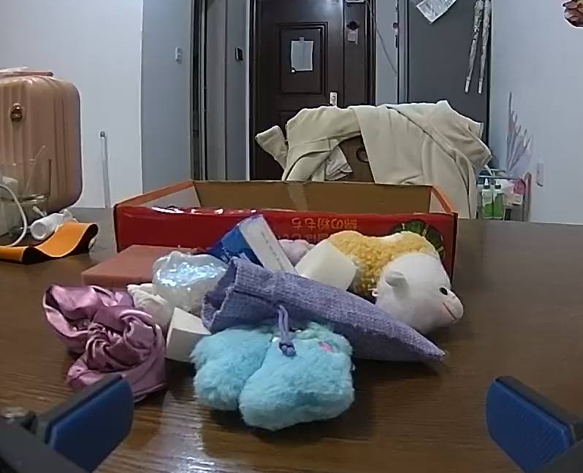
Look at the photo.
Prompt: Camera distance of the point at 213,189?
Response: About 72.7 cm.

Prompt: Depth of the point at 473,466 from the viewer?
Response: About 22.3 cm.

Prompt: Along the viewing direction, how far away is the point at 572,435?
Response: About 9.0 cm.

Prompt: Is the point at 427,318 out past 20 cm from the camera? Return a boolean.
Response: True

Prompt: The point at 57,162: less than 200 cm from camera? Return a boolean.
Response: True

